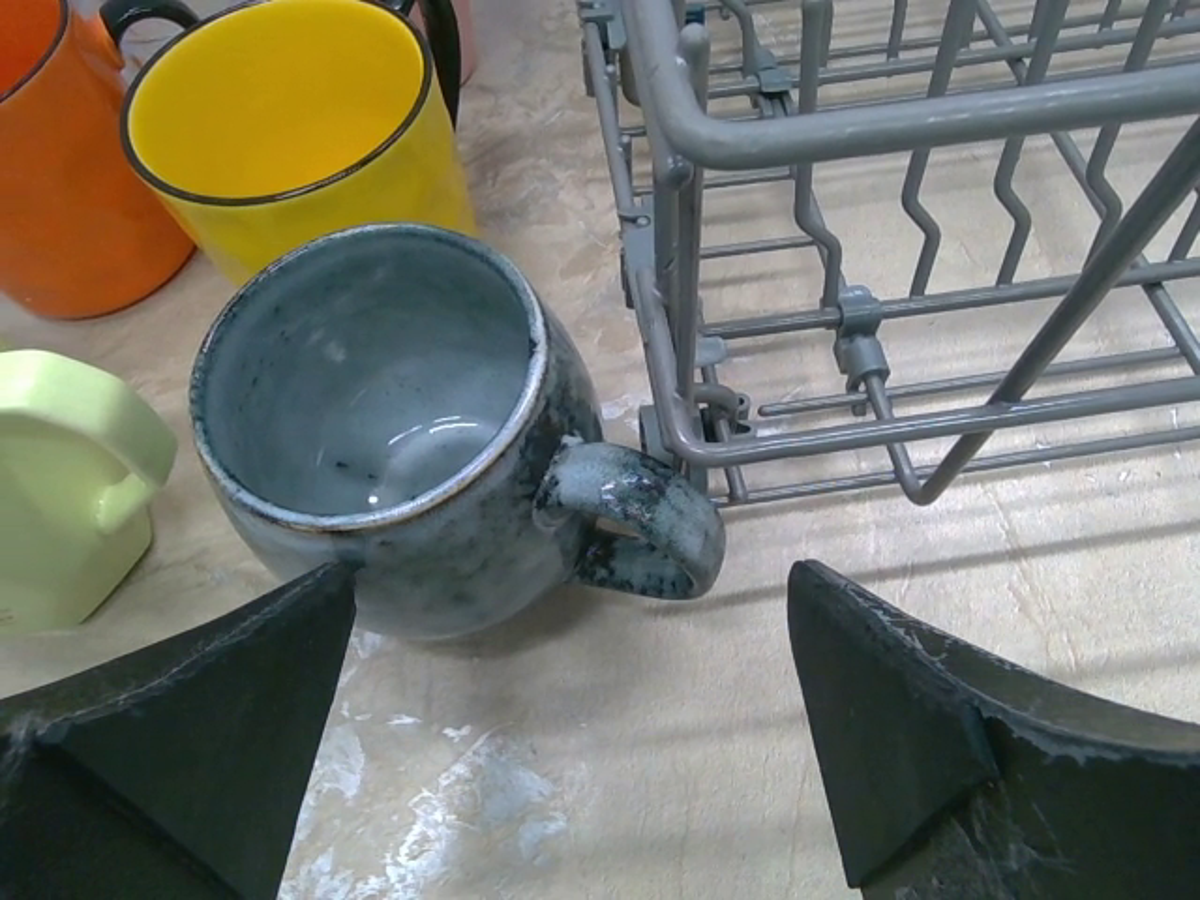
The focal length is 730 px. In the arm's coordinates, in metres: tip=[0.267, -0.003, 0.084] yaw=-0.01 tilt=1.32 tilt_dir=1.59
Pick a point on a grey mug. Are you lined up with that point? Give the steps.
Grey mug: at (398, 422)
Going straight down, the gripper lands at: (600, 657)
Offset right in the picture ≈ -0.058 m
Offset up in the picture ≈ 0.062 m
Picture right, in the arm's axes = (cos(yaw), sin(yaw)) = (cos(-0.01), sin(-0.01)) = (1.000, -0.010)
Picture up, in the arm's axes = (-sin(yaw), cos(yaw)) = (0.010, 1.000)
Move = offset right × picture right + offset up × picture up = -0.058 × (1.000, -0.010) + 0.062 × (0.010, 1.000) = (-0.057, 0.063) m
Goal = tip + move = (0.267, -0.003) + (-0.057, 0.063) = (0.210, 0.060) m
Distance to move = √((-0.057)² + 0.063²) = 0.085 m
Lined up (within 0.02 m)? 0.085 ≥ 0.02, so no
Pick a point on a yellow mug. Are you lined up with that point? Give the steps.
Yellow mug: at (289, 122)
Going straight down, the gripper lands at: (600, 657)
Offset right in the picture ≈ -0.104 m
Offset up in the picture ≈ 0.172 m
Picture right, in the arm's axes = (cos(yaw), sin(yaw)) = (cos(-0.01), sin(-0.01)) = (1.000, -0.010)
Picture up, in the arm's axes = (-sin(yaw), cos(yaw)) = (0.010, 1.000)
Move = offset right × picture right + offset up × picture up = -0.104 × (1.000, -0.010) + 0.172 × (0.010, 1.000) = (-0.102, 0.173) m
Goal = tip + move = (0.267, -0.003) + (-0.102, 0.173) = (0.165, 0.170) m
Distance to move = √((-0.102)² + 0.173²) = 0.201 m
Lined up (within 0.02 m)? 0.201 ≥ 0.02, so no
